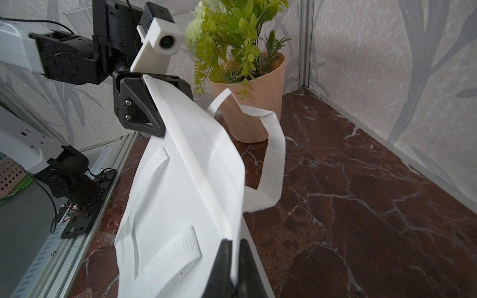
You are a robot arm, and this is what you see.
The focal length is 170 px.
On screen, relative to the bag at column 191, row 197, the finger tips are lower.
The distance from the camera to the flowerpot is 37.4 centimetres.
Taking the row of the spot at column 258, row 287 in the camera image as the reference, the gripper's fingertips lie above it.
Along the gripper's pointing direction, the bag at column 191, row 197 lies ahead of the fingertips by 5.1 centimetres.
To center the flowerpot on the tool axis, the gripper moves 6.6 centimetres to the right and 3.4 centimetres up.
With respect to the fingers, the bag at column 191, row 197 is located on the left.
